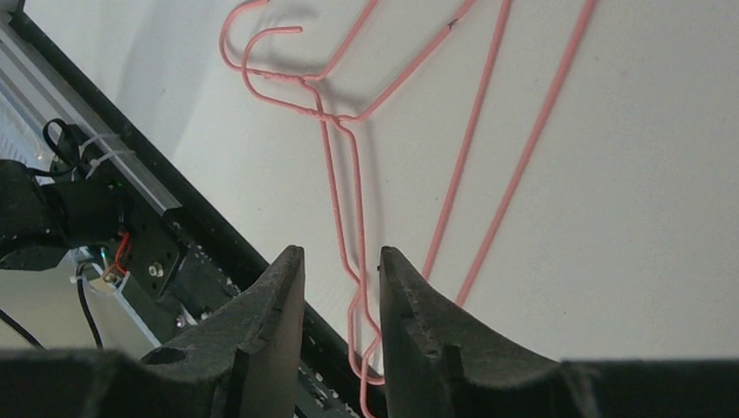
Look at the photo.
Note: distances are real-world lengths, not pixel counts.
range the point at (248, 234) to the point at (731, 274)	0.323 metres.
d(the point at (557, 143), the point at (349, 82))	0.144 metres.
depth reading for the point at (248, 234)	0.417 metres.
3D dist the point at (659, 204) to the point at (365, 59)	0.198 metres.
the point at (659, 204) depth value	0.276 metres.
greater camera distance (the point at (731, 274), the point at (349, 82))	The point at (349, 82).
